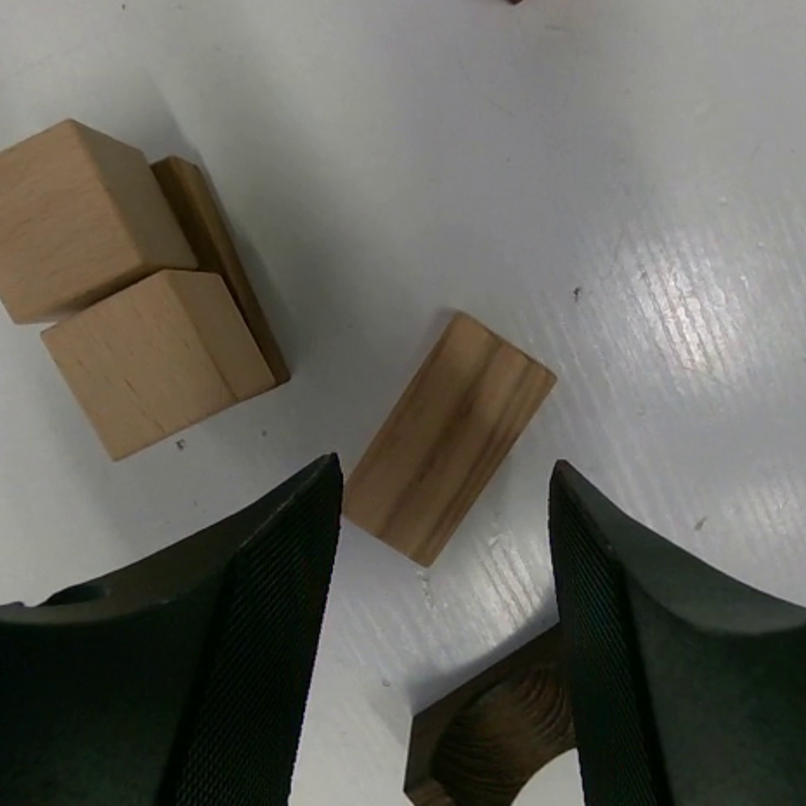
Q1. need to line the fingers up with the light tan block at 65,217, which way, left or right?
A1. Left.

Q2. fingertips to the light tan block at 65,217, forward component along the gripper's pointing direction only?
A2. 2.4 cm.

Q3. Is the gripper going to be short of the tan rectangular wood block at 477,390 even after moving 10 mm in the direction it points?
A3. Yes.

